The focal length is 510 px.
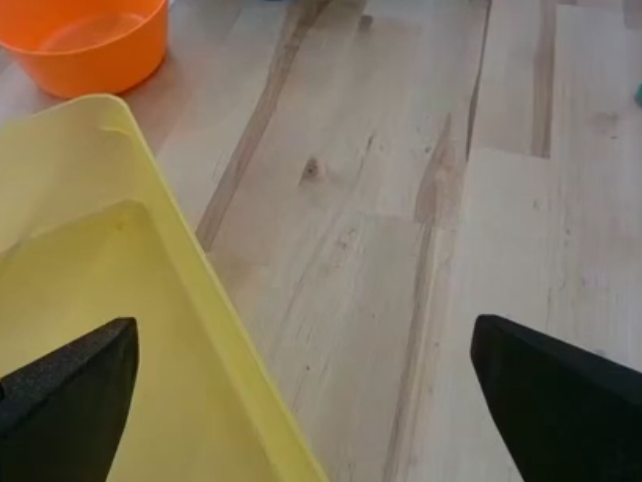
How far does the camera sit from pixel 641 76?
0.34 meters

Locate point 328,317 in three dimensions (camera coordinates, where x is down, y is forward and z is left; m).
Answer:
(0.036, 0.242, -0.003)

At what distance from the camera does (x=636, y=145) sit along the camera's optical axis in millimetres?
310

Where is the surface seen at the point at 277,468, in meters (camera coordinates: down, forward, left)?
(0.092, 0.204, 0.018)

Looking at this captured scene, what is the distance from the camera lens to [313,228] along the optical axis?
27.1 cm

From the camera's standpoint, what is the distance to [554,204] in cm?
28.4

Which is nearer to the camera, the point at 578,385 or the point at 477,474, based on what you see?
the point at 578,385

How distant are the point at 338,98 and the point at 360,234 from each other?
0.10 meters

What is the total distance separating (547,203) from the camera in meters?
0.28

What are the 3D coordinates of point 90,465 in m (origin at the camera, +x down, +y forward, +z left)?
(0.037, 0.079, 0.038)

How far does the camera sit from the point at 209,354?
9.12 inches

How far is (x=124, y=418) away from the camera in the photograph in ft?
0.31

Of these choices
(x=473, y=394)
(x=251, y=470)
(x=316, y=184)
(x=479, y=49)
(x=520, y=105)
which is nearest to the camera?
(x=251, y=470)

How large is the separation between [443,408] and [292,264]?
96mm

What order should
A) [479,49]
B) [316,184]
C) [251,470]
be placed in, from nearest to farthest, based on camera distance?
[251,470], [316,184], [479,49]

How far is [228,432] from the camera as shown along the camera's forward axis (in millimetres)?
213

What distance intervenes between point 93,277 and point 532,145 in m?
0.26

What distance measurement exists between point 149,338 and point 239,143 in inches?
5.12

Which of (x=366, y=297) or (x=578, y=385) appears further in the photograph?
(x=366, y=297)

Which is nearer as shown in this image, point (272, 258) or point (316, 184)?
point (272, 258)

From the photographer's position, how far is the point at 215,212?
0.28 m

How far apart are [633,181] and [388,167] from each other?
130mm

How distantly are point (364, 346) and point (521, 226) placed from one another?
107 millimetres
